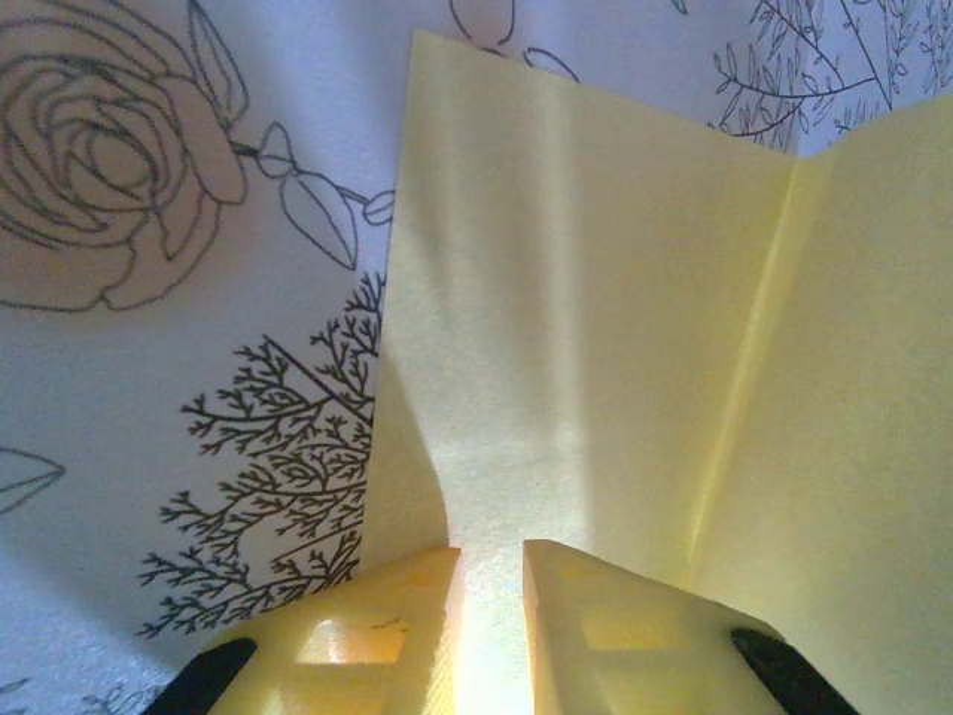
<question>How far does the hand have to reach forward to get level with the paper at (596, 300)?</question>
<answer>2.0 centimetres</answer>
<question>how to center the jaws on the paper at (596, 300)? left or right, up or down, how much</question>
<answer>right by 1.7 centimetres; up by 3.9 centimetres</answer>
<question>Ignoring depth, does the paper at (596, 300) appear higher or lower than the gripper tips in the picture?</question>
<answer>higher</answer>
